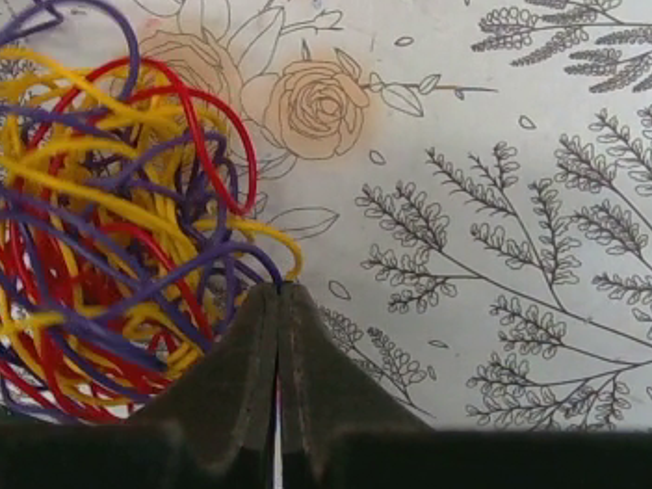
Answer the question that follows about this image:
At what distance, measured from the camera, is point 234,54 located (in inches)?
7.59

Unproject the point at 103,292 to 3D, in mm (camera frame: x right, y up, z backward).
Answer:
(-57, -12, -183)

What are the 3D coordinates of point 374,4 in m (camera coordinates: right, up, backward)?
(0.012, 0.060, -0.181)

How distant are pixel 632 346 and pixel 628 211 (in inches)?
1.30

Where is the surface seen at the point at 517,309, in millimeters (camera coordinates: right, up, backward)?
(48, -16, -186)

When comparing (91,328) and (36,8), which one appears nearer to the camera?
(91,328)

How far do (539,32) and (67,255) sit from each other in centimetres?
12.5

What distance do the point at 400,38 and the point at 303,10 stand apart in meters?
0.026

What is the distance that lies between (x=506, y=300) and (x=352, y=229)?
1.68 inches

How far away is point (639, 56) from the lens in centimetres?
16.8

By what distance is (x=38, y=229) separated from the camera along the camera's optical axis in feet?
0.559

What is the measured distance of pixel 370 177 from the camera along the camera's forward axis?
18.9 cm

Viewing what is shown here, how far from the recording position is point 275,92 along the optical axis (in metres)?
0.192

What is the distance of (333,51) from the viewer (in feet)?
0.610

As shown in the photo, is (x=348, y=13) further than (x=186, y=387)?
Yes

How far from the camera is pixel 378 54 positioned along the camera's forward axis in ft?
0.601

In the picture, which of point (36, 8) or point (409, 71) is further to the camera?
point (36, 8)

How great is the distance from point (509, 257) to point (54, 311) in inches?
4.47

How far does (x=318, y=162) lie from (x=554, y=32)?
0.066m

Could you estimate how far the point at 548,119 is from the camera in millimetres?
176

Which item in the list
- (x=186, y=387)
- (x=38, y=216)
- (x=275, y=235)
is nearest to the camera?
(x=186, y=387)

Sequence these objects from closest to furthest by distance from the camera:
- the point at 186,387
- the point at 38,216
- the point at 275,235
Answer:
the point at 186,387 → the point at 38,216 → the point at 275,235

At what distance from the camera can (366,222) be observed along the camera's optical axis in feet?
0.629
